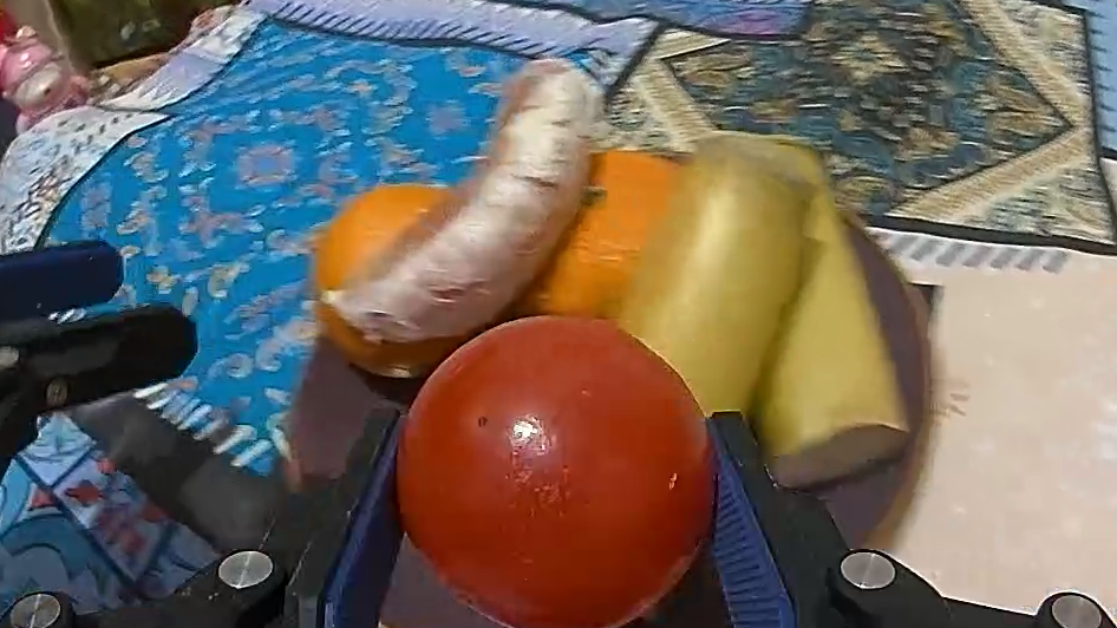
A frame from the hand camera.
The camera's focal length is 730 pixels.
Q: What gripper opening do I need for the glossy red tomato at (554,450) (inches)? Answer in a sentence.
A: To fit around the glossy red tomato at (554,450), the fingers should spread 1.8 in.
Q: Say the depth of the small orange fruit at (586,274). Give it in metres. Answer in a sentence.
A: Seen from the camera, the small orange fruit at (586,274) lies at a depth of 0.191 m.
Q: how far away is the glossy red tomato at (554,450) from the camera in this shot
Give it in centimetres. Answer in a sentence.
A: The distance between the lens and the glossy red tomato at (554,450) is 9.0 cm.
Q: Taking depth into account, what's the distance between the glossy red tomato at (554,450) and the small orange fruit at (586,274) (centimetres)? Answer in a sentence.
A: From the glossy red tomato at (554,450) to the small orange fruit at (586,274) it is 10.4 cm.
